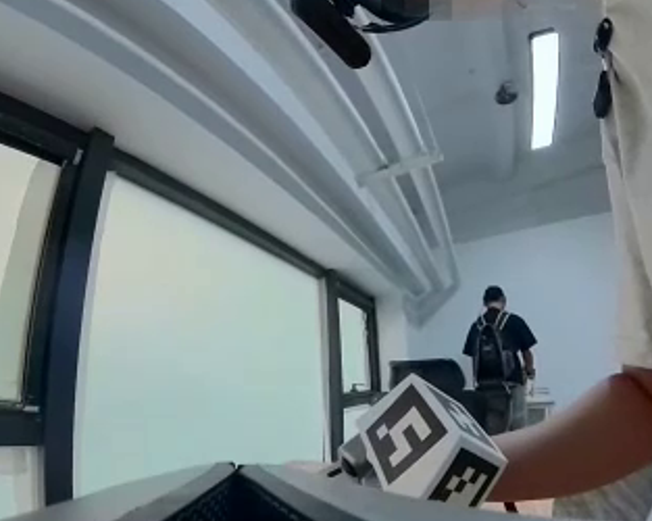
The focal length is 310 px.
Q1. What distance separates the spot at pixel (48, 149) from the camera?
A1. 694 mm

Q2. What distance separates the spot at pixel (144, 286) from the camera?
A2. 979 mm

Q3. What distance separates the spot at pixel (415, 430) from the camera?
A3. 183 mm

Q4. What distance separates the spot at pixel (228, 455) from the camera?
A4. 1097 mm

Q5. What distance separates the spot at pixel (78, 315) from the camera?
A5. 642 mm

